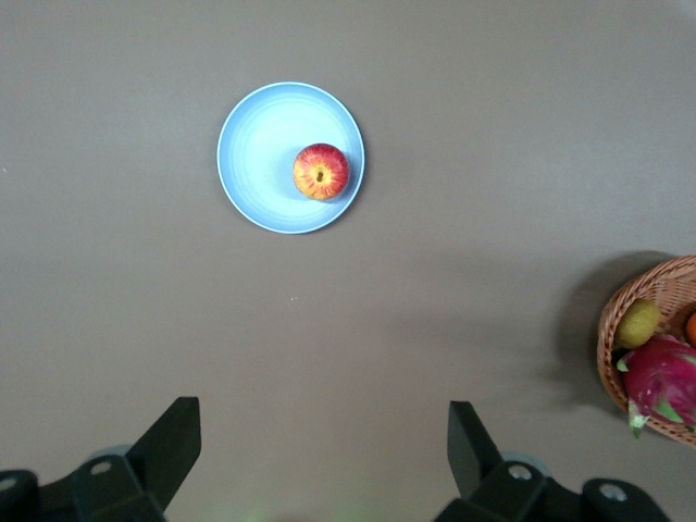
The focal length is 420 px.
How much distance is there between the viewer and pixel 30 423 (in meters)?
0.67

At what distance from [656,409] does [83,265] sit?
808mm

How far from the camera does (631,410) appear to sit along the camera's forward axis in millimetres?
578

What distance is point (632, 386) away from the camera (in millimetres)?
560

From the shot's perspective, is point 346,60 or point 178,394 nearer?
point 346,60

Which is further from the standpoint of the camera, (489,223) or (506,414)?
(506,414)

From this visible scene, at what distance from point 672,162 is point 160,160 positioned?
0.71 m

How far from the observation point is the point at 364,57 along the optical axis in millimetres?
565

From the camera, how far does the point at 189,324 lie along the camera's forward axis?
2.082ft

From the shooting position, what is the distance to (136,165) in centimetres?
59.8

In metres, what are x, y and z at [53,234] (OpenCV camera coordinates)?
(-0.440, -0.046, 0.618)

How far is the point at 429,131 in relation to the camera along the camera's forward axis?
0.58 meters

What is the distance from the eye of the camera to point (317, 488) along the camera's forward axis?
0.67 m

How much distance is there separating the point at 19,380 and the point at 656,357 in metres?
0.93

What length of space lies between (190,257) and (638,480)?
769 millimetres

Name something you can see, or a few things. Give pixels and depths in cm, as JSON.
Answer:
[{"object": "blue plate", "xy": [262, 141], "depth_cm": 58.0}, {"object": "apple", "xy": [322, 171], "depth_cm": 52.4}, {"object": "basket", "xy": [663, 293], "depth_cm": 59.0}]

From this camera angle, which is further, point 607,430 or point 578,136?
point 607,430

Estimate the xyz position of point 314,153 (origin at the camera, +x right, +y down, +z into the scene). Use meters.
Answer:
(-0.045, -0.138, 0.521)
